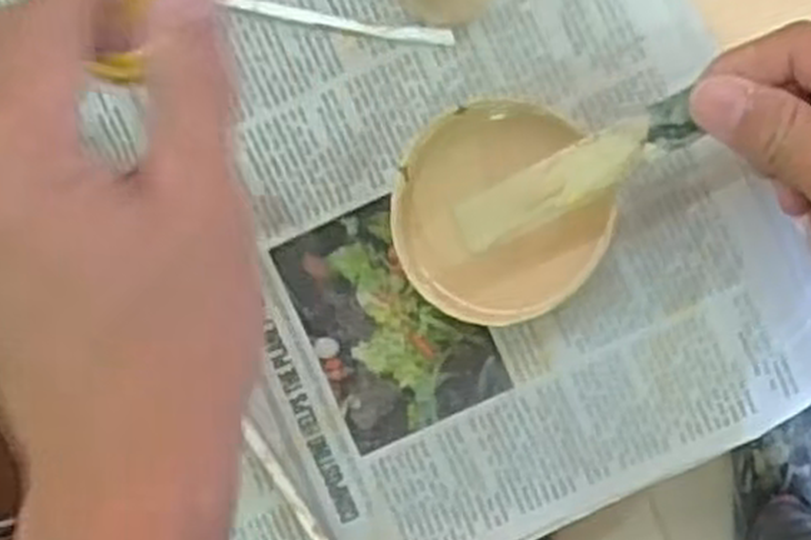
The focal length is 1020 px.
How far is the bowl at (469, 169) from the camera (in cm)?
40.9
